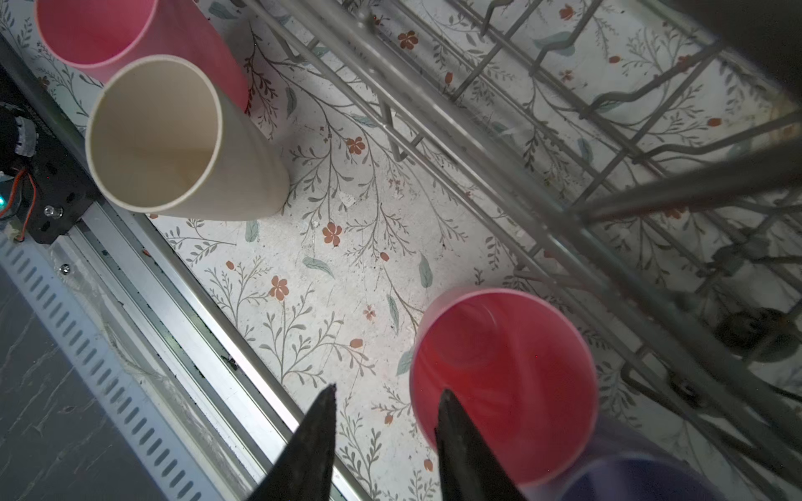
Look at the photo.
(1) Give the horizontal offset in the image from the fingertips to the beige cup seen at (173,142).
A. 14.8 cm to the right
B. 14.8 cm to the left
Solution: B
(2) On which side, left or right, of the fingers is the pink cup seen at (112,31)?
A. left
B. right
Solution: A
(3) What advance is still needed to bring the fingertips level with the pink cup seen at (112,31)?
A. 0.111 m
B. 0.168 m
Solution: B
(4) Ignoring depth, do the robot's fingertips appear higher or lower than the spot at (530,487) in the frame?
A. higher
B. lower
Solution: A
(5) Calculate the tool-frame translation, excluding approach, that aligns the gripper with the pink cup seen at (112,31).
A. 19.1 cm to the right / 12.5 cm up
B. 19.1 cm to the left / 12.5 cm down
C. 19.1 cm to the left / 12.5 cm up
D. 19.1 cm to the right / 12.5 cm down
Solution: C
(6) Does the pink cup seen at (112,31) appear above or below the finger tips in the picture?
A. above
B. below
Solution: A
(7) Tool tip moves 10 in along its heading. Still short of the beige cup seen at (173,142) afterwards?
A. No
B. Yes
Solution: A
